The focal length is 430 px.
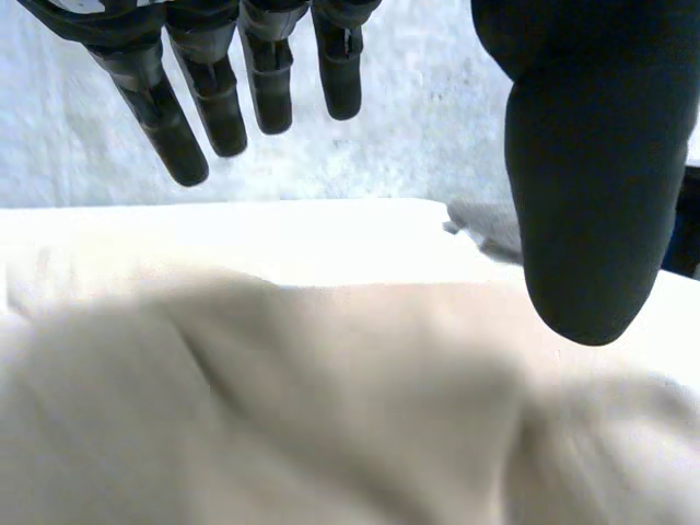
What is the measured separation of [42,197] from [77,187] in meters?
0.042

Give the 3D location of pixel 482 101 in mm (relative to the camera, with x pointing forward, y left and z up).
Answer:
(920, -284, 356)

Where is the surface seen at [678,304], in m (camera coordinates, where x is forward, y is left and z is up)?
(0.444, -0.342, -0.040)

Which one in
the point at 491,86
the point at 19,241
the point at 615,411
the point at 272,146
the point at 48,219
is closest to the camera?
the point at 615,411

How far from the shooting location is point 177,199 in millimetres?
644

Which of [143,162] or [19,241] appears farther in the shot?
[143,162]

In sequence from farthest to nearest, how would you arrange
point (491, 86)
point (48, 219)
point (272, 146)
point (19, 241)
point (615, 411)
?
1. point (491, 86)
2. point (272, 146)
3. point (48, 219)
4. point (19, 241)
5. point (615, 411)

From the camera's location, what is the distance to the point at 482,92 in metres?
0.912

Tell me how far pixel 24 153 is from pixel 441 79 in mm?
698

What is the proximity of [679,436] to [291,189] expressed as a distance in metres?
0.621

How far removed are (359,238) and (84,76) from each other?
1.306 ft

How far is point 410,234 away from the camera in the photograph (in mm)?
610

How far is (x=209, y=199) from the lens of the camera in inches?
26.40

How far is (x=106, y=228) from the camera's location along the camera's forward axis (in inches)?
19.88

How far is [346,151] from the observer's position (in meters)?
0.777

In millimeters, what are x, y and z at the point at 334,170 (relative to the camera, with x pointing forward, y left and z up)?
(775, 31, 174)

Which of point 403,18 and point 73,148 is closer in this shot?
point 73,148

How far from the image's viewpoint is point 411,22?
2.494 feet

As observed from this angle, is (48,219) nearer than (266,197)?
Yes

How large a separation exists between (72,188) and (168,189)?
4.76 inches

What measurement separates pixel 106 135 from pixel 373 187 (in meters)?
0.459

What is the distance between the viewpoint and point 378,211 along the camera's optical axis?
0.745 meters

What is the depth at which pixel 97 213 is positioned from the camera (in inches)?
21.86
